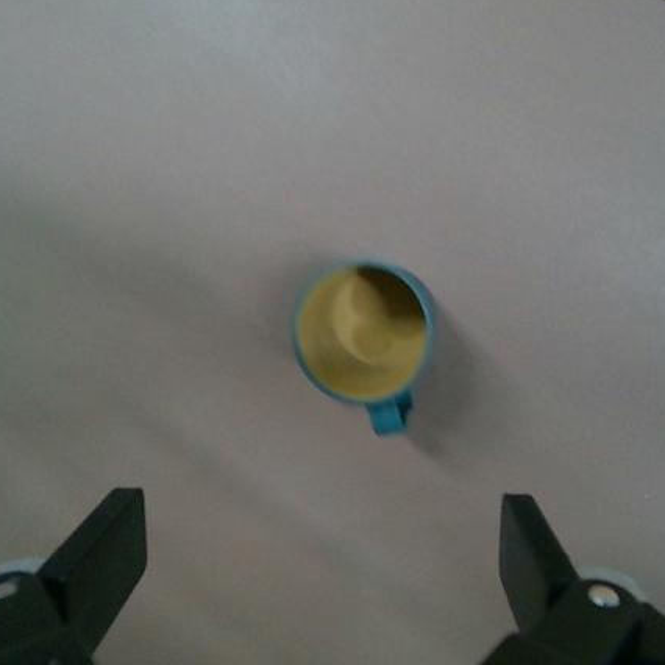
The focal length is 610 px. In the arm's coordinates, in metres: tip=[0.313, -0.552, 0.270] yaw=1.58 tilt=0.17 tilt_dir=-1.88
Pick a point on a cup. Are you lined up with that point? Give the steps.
Cup: pixel (362, 322)
Going straight down, the gripper lands at: (399, 392)
Gap right in the picture ≈ -0.034 m
Gap up in the picture ≈ 0.034 m
Picture right, in the arm's axes = (cos(yaw), sin(yaw)) = (cos(1.58), sin(1.58)) = (-0.009, 1.000)
Picture up, in the arm's axes = (-sin(yaw), cos(yaw)) = (-1.000, -0.009)
Move = gap right × picture right + gap up × picture up = -0.034 × (-0.009, 1.000) + 0.034 × (-1.000, -0.009) = (-0.034, -0.034) m
Target = tip + move = (0.313, -0.552) + (-0.034, -0.034) = (0.279, -0.586) m
Distance to move = √((-0.034)² + (-0.034)²) = 0.048 m
Lined up (within 0.02 m)? 0.048 ≥ 0.02, so no
